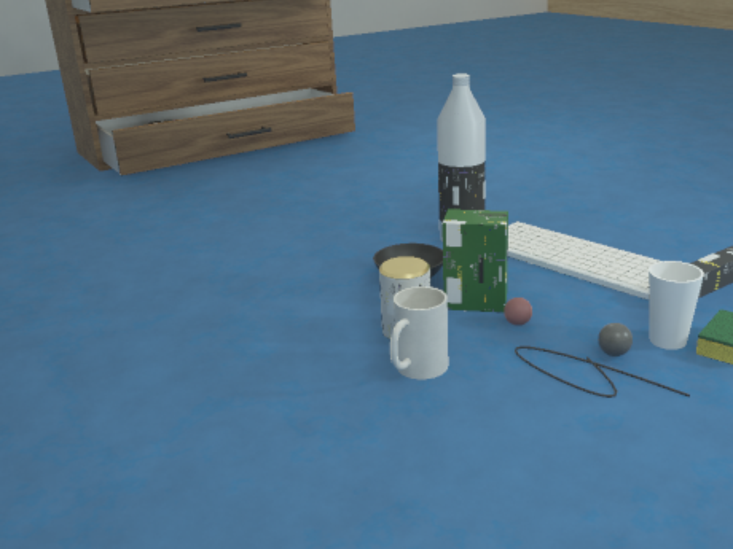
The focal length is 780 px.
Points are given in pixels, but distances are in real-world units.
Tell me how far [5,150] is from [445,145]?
59.03 inches

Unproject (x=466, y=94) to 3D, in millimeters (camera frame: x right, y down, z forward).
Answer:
(178, -322, 1393)

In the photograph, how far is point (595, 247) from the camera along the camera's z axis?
1397 millimetres

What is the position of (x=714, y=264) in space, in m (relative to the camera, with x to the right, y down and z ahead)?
(0.562, -0.015, 1.236)

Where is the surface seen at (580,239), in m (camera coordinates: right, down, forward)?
(0.398, -0.065, 1.434)

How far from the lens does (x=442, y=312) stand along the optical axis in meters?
1.031

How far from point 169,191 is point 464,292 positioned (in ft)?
3.072

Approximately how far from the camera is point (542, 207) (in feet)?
5.419

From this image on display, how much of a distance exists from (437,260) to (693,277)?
1.459ft

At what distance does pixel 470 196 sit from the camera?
1.445 m

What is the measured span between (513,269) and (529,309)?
21.7 centimetres

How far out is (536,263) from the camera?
1.376 metres

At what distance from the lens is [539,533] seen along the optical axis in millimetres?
779

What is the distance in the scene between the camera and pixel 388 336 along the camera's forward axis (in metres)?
1.159

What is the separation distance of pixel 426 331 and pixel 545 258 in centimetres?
42.7

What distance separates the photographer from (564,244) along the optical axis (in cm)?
141.7

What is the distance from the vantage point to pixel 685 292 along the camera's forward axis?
1040 millimetres

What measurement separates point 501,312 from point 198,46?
127.2cm
